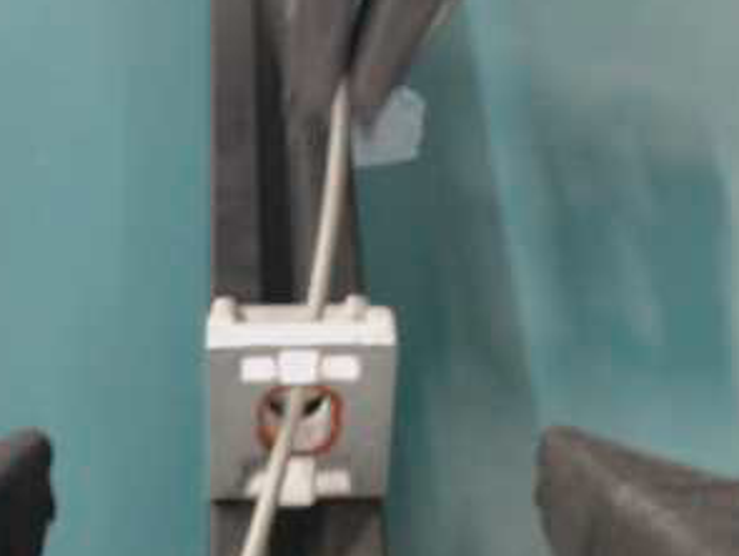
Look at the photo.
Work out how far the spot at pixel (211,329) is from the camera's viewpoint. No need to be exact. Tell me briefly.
The z-distance from the camera to the spot at pixel (211,329) is 0.16 meters.
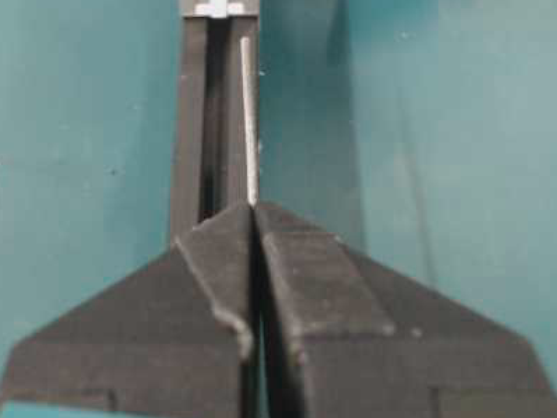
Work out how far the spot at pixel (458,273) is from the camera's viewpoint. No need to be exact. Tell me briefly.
The z-distance from the camera to the spot at pixel (458,273) is 0.23 meters.
